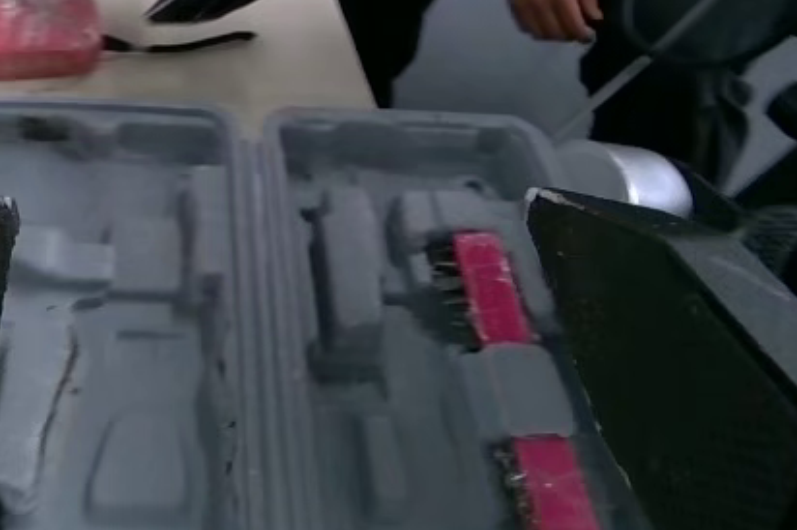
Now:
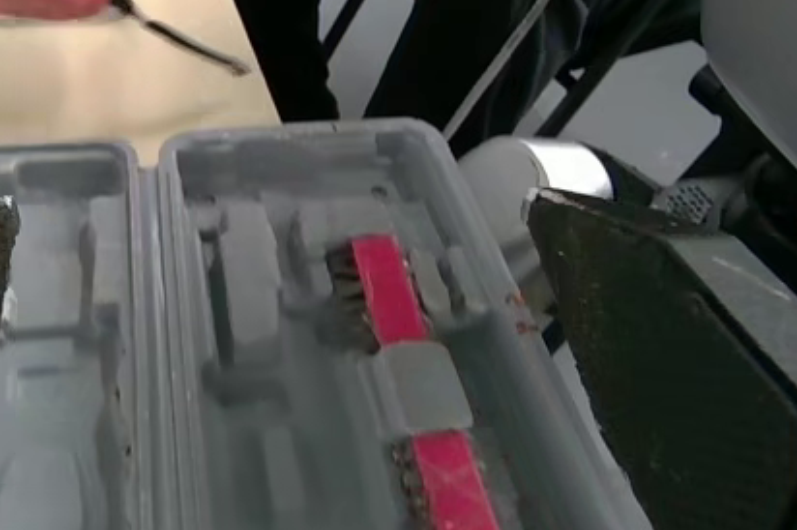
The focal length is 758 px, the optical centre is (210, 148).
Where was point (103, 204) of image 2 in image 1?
[206, 173]
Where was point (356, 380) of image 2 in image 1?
[458, 375]
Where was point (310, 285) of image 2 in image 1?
[411, 275]
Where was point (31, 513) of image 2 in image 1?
[136, 475]
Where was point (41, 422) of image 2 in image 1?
[144, 386]
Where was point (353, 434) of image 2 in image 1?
[452, 428]
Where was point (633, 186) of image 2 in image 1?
[713, 202]
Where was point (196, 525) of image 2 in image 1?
[303, 504]
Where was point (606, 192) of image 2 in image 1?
[687, 206]
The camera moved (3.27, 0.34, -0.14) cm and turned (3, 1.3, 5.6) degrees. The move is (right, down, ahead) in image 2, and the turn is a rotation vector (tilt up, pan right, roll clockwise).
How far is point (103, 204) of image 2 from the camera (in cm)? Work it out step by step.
In image 1: (206, 173)
Lens distortion: small
With the camera's turn undone = (206, 173) rotated by (-3, -1.3, -5.6) degrees = (193, 214)
Parallax in x = 193 − 103 = 90 px
Pixels from centre = 193 − 210 = -17 px
Depth = (focal length × move right − pixels from centre × move ahead) / parallax = (758 × 3.27 − (-17) × (-0.14)) / 90 = (2478.66 − 2.38) / 90 = 2476.28 / 90 = 27.5 cm
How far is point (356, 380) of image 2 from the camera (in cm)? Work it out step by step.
In image 1: (458, 375)
Lens distortion: small
With the camera's turn undone = (458, 375) rotated by (-3, -1.3, -5.6) degrees = (466, 392)
Parallax in x = 466 − 356 = 110 px
Pixels from centre = 466 − 210 = 256 px
Depth = (focal length × move right − pixels from centre × move ahead) / parallax = (758 × 3.27 − 256 × (-0.14)) / 110 = (2478.66 − (-35.84)) / 110 = 2514.5 / 110 = 22.9 cm
